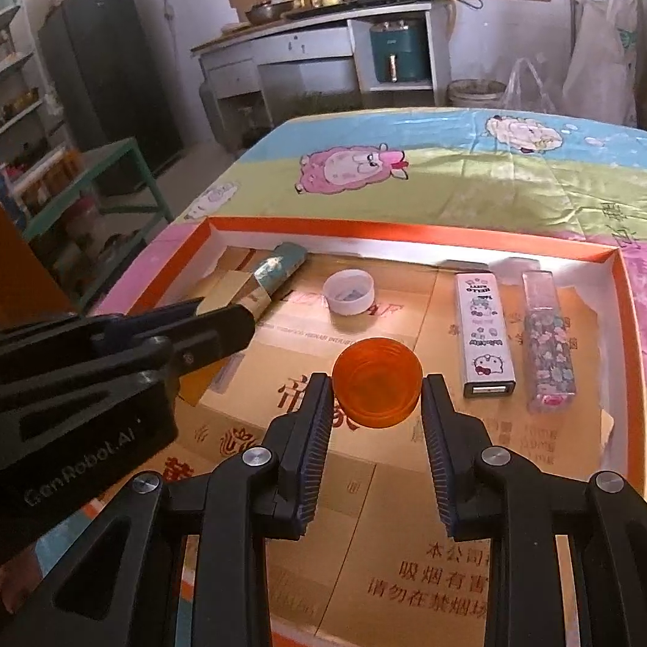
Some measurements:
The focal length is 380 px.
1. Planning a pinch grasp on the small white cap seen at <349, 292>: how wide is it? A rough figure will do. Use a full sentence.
The span of the small white cap seen at <349, 292> from edge to edge is 3 centimeters.
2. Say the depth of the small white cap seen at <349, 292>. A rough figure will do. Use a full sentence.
The small white cap seen at <349, 292> appears at a camera distance of 23 centimeters.
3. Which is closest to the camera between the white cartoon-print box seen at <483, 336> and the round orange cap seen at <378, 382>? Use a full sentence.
For the white cartoon-print box seen at <483, 336> versus the round orange cap seen at <378, 382>, closer to the camera is the round orange cap.
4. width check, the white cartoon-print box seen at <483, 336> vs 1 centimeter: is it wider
Yes.
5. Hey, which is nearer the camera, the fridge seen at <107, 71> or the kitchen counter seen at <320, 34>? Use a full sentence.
In the depth comparison of the fridge seen at <107, 71> and the kitchen counter seen at <320, 34>, the closer one is the kitchen counter.
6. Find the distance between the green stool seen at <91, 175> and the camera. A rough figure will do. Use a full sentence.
From where the picture was taken, the green stool seen at <91, 175> is about 106 centimeters away.
